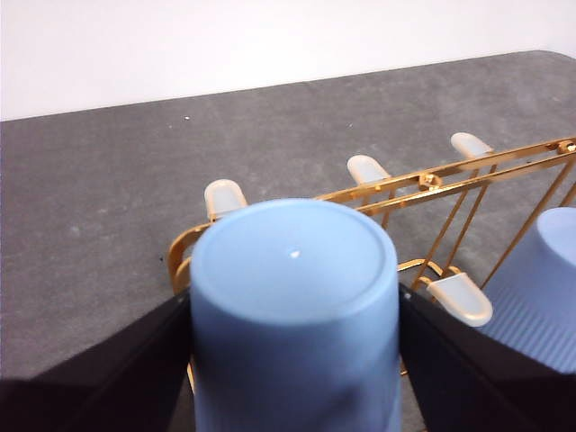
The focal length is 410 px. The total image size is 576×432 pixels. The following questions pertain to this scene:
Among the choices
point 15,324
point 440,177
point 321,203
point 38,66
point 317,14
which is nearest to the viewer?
point 321,203

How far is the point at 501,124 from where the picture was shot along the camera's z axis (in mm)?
598

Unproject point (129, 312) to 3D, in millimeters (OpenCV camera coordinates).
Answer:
(-132, 77, 327)

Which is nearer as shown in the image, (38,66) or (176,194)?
(176,194)

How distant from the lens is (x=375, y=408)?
0.334 ft

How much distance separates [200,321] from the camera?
0.098 m

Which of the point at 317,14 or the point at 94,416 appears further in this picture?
the point at 317,14

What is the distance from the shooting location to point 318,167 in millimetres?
489

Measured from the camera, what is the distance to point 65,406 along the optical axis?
67 mm

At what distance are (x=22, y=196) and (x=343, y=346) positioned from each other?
1.431 ft

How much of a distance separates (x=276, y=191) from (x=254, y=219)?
34.1 cm

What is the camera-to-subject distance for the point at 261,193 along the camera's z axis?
44.8 cm

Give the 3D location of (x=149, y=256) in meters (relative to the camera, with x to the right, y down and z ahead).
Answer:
(-0.131, 0.037, 0.371)

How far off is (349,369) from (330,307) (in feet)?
0.053

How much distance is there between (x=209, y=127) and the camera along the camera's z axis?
53.6 cm

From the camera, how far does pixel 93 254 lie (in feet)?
1.209

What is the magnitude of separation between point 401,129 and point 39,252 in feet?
1.490
